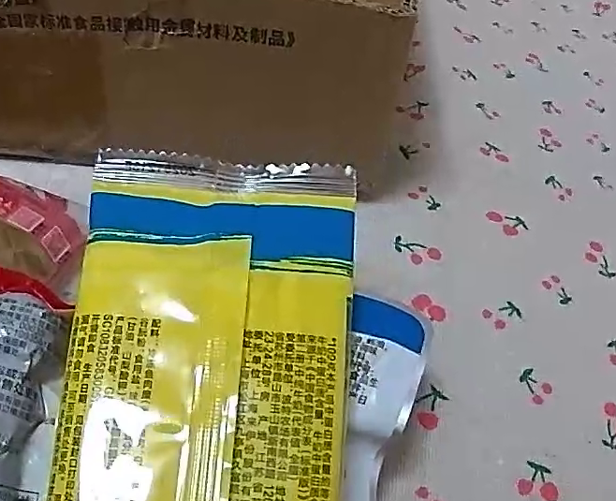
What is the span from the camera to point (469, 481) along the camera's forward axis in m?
0.188

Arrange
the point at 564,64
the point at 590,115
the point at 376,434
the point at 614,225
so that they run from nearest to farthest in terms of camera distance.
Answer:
the point at 376,434 < the point at 614,225 < the point at 590,115 < the point at 564,64

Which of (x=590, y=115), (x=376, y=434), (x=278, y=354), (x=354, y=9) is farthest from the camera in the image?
(x=590, y=115)

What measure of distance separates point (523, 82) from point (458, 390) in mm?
203

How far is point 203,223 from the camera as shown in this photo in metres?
0.156

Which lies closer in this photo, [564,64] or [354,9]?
[354,9]

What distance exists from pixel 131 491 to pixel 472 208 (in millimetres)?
184

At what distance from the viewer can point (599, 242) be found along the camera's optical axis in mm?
271

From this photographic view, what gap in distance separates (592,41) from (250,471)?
0.382 meters

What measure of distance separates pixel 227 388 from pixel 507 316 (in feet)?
0.420

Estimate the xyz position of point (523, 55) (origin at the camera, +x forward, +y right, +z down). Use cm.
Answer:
(36.9, 12.2, -11.1)

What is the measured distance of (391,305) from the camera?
0.588 feet

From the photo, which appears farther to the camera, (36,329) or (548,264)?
(548,264)

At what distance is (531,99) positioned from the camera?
0.337 meters

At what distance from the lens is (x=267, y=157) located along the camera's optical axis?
0.247 m

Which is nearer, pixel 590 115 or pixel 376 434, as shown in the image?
pixel 376 434

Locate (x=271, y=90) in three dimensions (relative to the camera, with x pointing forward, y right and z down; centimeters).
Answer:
(22.5, -1.1, -5.3)

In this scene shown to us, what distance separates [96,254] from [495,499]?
128 mm

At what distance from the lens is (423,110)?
0.309 m

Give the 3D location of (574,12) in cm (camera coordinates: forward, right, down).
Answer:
(43.5, 18.4, -16.6)

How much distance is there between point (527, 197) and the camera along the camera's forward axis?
28.0 cm

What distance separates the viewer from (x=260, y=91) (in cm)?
22.6

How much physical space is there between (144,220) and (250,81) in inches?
3.36
